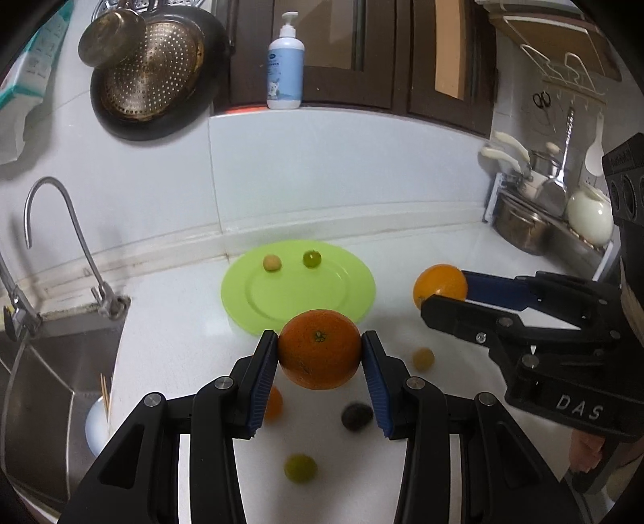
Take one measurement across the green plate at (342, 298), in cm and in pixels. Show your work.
Physical span ~ 22.1 cm
Edge pixels: (220, 295), (372, 275)
Span in pixels = sqrt((372 - 220)**2 + (295 - 275)**2) = 153 px
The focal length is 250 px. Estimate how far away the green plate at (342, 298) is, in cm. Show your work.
Depth = focal length * physical span / span in pixels = 250 * 22.1 / 153 = 36.1 cm
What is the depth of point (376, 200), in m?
0.487
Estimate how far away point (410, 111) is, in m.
0.445
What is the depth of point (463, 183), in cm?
53.7
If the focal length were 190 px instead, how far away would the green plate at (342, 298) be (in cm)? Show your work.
Depth = focal length * physical span / span in pixels = 190 * 22.1 / 153 = 27.4 cm
